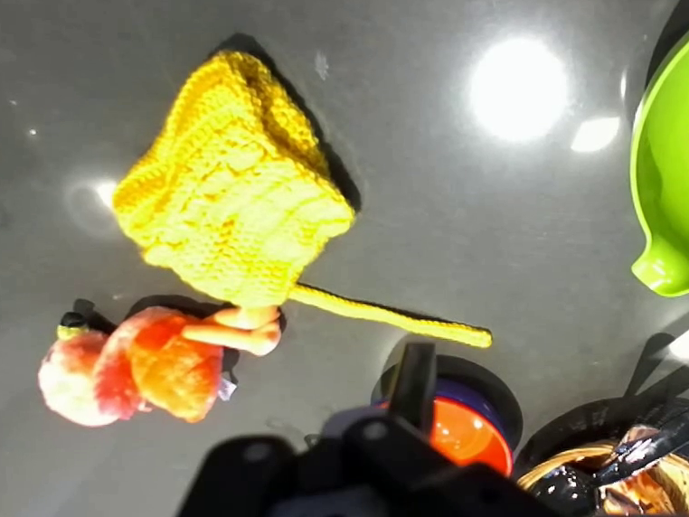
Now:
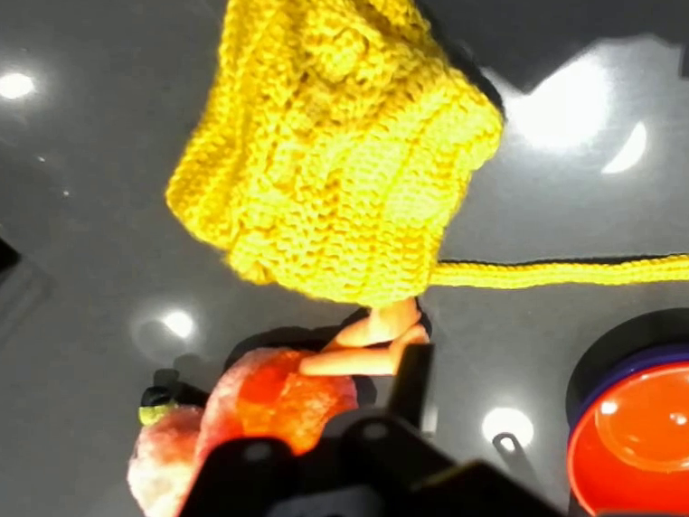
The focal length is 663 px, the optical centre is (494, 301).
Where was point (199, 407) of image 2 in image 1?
[103, 335]
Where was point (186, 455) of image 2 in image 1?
[86, 369]
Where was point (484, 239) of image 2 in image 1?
[332, 277]
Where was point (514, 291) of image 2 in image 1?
[347, 317]
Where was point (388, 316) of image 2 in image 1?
[252, 313]
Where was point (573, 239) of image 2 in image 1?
[393, 294]
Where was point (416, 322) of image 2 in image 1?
[273, 320]
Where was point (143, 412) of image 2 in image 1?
[61, 329]
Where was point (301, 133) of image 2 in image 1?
[209, 196]
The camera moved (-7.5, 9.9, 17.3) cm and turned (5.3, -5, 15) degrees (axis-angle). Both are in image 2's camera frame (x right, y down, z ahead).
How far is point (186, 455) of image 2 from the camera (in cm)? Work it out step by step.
Match in image 1: (86, 369)
Lens distortion: small
Without the rotation = (86, 369) rotated by (-5.3, 5, -15) degrees = (192, 520)
Parallax in y = 520 − 455 = 65 px
Pixels from centre = 520 − 301 = 219 px
Depth = (focal length × move down − pixels from centre × move ahead) ÷ parallax = (663 × 9.9 − 219 × 17.3) ÷ 65 = (6563.7 − 3788.7) ÷ 65 = 2775 ÷ 65 = 42.7 cm
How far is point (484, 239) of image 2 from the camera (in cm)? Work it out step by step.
Match in image 1: (332, 277)
Lens distortion: small
Without the rotation = (332, 277) rotated by (-5.3, 5, -15) degrees = (398, 372)
Parallax in y = 372 − 239 = 133 px
Pixels from centre = 372 − 301 = 71 px
Depth = (focal length × move down − pixels from centre × move ahead) ÷ parallax = (663 × 9.9 − 71 × 17.3) ÷ 133 = (6563.7 − 1228.3) ÷ 133 = 5335.4 ÷ 133 = 40.1 cm
